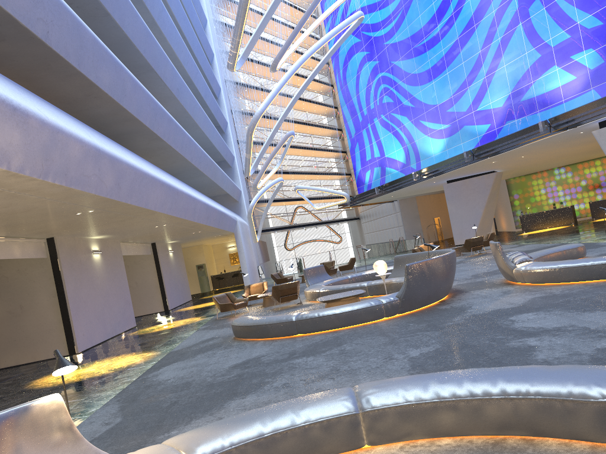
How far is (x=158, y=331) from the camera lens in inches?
659

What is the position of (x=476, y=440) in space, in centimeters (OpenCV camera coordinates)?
(132, 149, 398)

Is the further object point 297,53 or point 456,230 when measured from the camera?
point 297,53

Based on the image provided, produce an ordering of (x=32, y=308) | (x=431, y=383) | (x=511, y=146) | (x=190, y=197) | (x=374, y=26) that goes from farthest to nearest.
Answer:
(x=374, y=26) → (x=511, y=146) → (x=190, y=197) → (x=32, y=308) → (x=431, y=383)

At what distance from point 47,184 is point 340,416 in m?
6.34

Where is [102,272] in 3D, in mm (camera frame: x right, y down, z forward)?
(-6910, 964, 18092)

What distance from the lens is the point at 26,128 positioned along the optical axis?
23.1 feet

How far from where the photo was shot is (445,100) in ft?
93.5

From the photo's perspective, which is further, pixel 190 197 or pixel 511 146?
pixel 511 146

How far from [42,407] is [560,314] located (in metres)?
6.86

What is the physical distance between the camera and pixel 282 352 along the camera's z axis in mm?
9094

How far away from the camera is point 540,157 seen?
93.7 ft

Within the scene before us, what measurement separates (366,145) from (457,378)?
35282mm

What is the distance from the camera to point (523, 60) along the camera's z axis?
2278 centimetres

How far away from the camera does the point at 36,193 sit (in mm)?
8690

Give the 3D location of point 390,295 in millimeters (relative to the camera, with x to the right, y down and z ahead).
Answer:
(1752, 1024, 10525)

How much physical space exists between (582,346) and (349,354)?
10.3 ft

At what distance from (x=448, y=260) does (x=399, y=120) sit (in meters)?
23.9

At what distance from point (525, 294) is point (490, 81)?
705 inches

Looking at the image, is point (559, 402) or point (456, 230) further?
point (456, 230)

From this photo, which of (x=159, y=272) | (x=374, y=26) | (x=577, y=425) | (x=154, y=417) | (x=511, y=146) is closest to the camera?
(x=577, y=425)

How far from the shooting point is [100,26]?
50.1ft

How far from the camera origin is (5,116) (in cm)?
652
